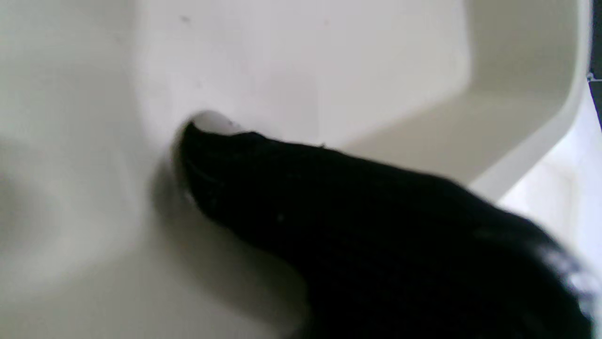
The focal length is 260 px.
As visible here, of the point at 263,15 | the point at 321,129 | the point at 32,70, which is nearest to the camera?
the point at 32,70

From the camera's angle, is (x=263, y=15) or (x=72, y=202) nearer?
(x=72, y=202)

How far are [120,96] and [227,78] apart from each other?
0.151ft

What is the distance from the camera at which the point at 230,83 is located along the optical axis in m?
0.124

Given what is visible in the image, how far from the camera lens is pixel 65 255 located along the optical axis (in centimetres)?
9.9

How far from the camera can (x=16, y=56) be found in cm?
8.9

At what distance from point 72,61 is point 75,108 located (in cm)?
1.8

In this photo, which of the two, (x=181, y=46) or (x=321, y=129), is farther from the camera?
(x=321, y=129)

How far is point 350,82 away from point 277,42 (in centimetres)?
5.3

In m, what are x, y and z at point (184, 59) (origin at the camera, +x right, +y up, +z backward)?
(-0.049, 0.050, -0.114)

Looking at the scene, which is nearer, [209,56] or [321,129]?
[209,56]

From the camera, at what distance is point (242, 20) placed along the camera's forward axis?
12.3cm

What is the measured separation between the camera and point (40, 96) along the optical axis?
3.69 inches

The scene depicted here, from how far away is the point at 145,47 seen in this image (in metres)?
0.108

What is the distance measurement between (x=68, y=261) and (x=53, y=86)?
6.7 cm

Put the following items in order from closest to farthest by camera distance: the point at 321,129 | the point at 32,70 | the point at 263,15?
the point at 32,70
the point at 263,15
the point at 321,129

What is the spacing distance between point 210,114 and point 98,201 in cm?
5.9

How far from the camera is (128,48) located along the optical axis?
4.13 inches

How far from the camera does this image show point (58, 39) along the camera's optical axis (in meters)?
0.094

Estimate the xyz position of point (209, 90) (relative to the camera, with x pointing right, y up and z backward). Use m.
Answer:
(-0.040, 0.038, -0.121)

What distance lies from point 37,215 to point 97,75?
0.058 m

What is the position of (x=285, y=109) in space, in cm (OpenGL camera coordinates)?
(-0.5, 3.4, -14.0)

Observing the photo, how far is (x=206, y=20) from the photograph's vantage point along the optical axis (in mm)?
115
